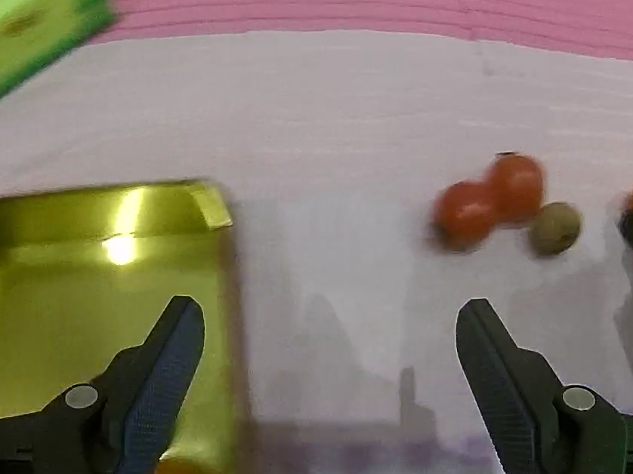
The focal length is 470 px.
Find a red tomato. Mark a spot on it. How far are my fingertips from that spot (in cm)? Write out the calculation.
Where the fingertips would meet: at (327, 302), depth ≈ 13.1 cm
Red tomato: at (516, 179), depth ≈ 21.2 cm
Ahead = object depth − fingertip depth = 21.2 − 13.1 = 8.1 cm
Right of the fingertips ≈ 9.1 cm
Down from the fingertips ≈ -3.6 cm
Straight-line distance = √(ahead² + right² + down²) = √(8.1² + 9.1² + (-3.6)²) = 12.7 cm
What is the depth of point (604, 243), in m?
0.22
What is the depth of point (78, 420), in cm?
6.5
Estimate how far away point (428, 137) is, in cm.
25.4
